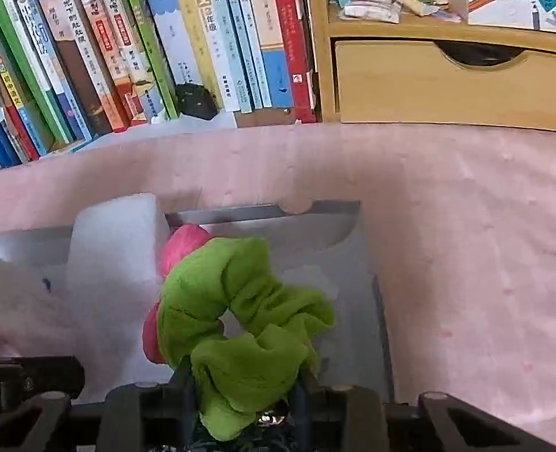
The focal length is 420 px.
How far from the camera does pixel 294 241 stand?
0.824 feet

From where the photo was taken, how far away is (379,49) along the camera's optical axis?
0.978 ft

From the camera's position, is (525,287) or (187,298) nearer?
(187,298)

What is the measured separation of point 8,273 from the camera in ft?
0.709

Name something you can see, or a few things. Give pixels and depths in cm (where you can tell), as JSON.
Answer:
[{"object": "green scrunchie", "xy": [242, 317], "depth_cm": 14.5}, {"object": "pink bow", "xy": [182, 248]}]

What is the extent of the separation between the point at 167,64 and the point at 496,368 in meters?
0.361

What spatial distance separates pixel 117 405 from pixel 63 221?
0.276 m

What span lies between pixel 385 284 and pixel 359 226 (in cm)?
3.6

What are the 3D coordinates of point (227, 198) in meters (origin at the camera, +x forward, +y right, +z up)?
(0.304, -0.035, 0.020)

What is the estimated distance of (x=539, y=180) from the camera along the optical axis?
27.8cm

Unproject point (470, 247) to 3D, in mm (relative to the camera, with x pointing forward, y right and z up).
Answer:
(245, 118, -11)

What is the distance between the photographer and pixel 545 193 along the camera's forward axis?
26.8cm

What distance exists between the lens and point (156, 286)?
191 mm

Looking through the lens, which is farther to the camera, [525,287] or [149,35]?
[149,35]

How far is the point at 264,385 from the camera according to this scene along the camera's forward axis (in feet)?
0.396

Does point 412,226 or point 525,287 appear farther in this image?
point 412,226

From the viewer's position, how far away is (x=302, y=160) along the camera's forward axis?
0.322m

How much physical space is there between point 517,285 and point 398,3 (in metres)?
0.227
